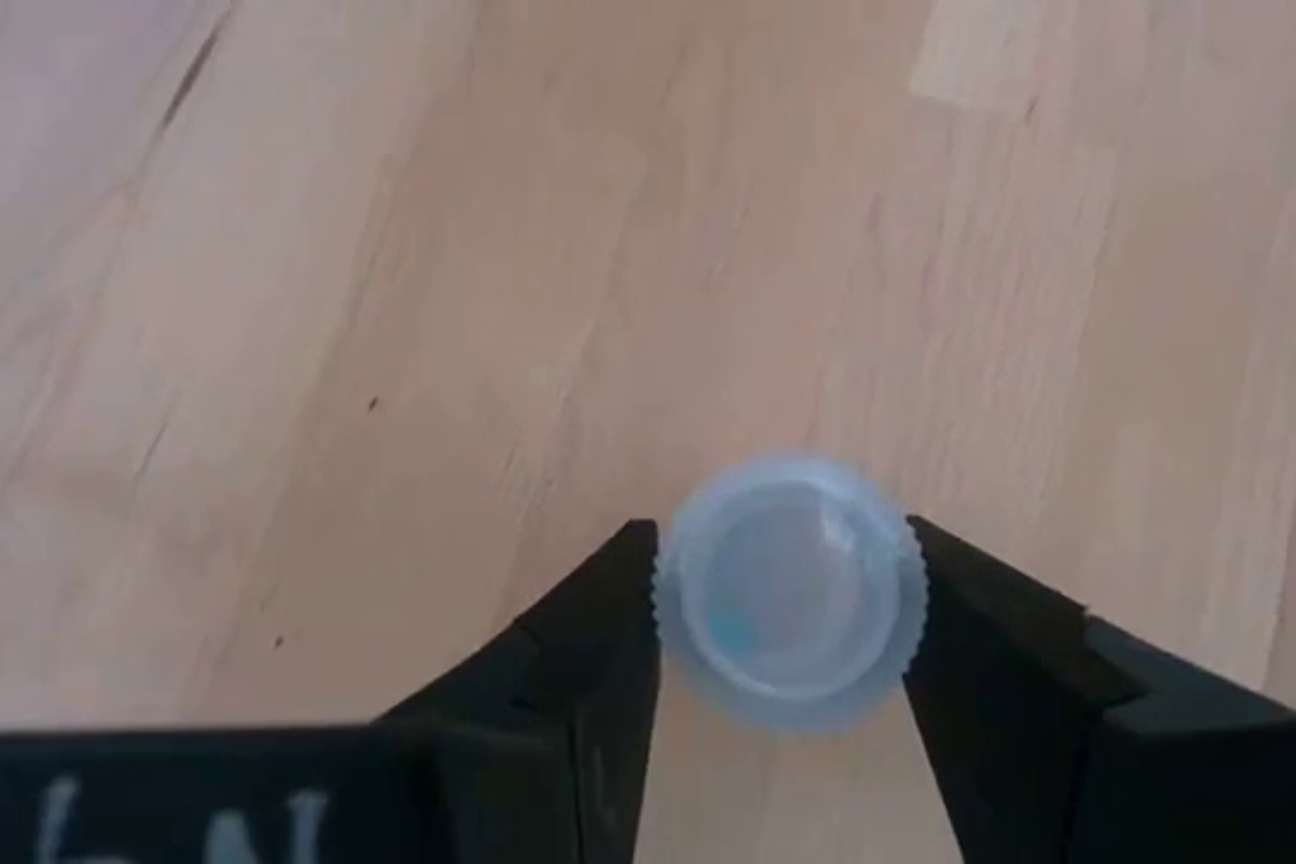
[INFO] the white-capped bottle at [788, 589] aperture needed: 3 cm
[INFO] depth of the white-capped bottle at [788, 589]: 9 cm
